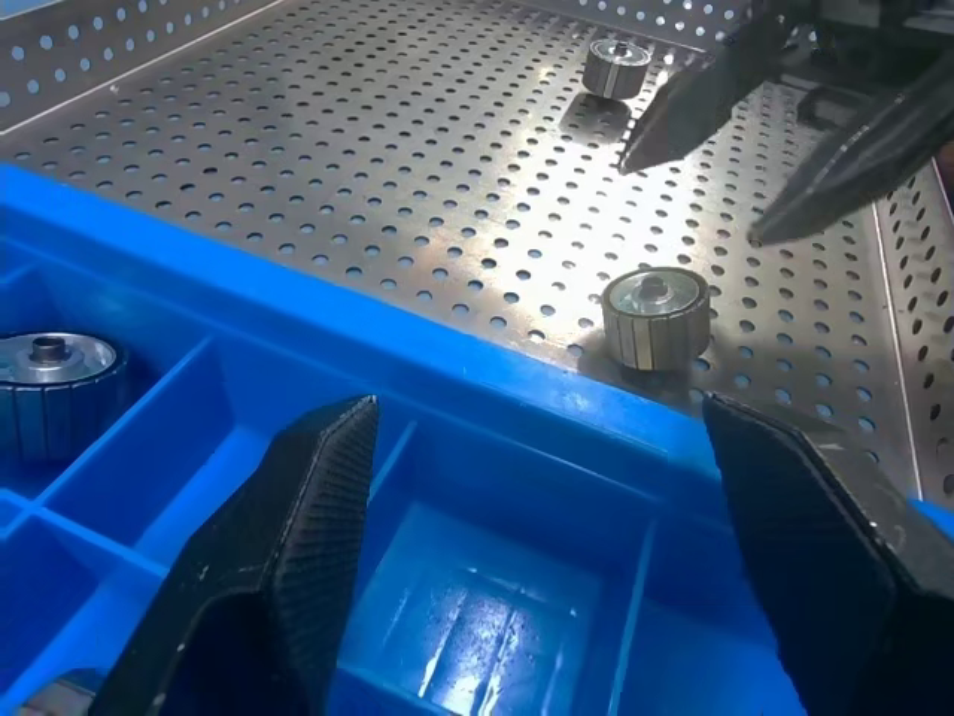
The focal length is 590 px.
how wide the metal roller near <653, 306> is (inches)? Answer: Roughly 1.4 inches.
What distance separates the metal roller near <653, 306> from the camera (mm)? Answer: Roughly 201 millimeters.
